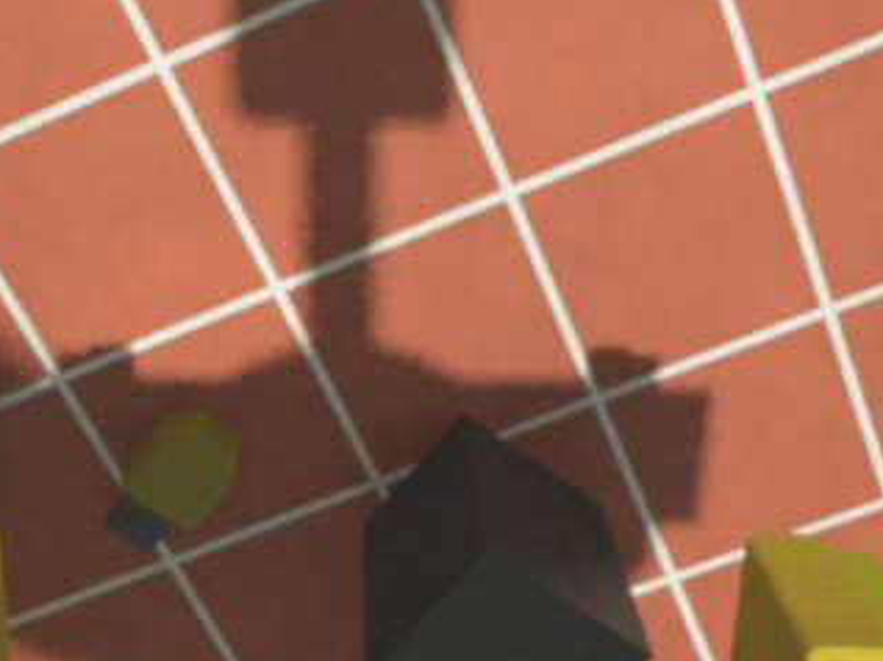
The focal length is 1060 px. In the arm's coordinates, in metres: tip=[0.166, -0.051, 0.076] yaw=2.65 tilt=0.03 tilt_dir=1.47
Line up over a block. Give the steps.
Block: at (495, 592)
Going straight down, the gripper lands at: (368, 289)
Gap right in the picture ≈ 0.023 m
Gap up in the picture ≈ -0.038 m
Picture right, in the arm's axes = (cos(yaw), sin(yaw)) = (cos(2.65), sin(2.65)) = (-0.882, 0.472)
Picture up, in the arm's axes = (-sin(yaw), cos(yaw)) = (-0.472, -0.882)
Move = gap right · picture right + gap up · picture up = 0.023 · (-0.882, 0.472) + (-0.038) · (-0.472, -0.882) = (-0.002, 0.044) m
New position = tip + move = (0.166, -0.051) + (-0.002, 0.044) = (0.164, -0.007) m
Length of the move = √((-0.002)² + 0.044²) = 0.044 m
Lined up before the move (within 0.02 m)? 0.044 ≥ 0.02, so no
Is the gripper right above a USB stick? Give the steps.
USB stick: at (173, 479)
Going straight down, the gripper lands at: (368, 289)
Gap right in the picture ≈ -0.041 m
Gap up in the picture ≈ -0.039 m
Picture right, in the arm's axes = (cos(yaw), sin(yaw)) = (cos(2.65), sin(2.65)) = (-0.882, 0.472)
Picture up, in the arm's axes = (-sin(yaw), cos(yaw)) = (-0.472, -0.882)
Move = gap right · picture right + gap up · picture up = -0.041 · (-0.882, 0.472) + (-0.039) · (-0.472, -0.882) = (0.055, 0.015) m
New position = tip + move = (0.166, -0.051) + (0.055, 0.015) = (0.221, -0.036) m
Length of the move = √(0.055² + 0.015²) = 0.057 m
Lined up (within 0.02 m)? 0.057 ≥ 0.02, so no
